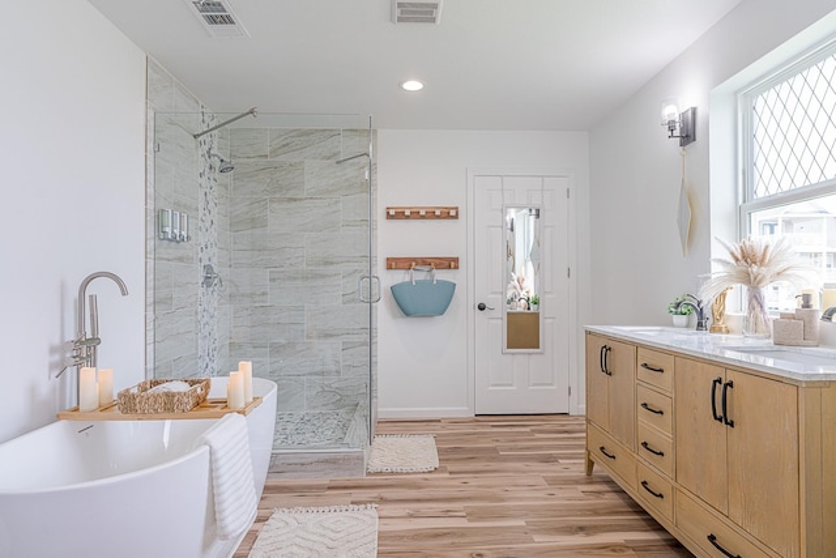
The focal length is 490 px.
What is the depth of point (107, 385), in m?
2.145
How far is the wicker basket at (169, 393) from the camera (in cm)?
204.1
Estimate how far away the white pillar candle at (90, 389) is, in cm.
203.9
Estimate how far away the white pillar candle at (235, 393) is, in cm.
207.4
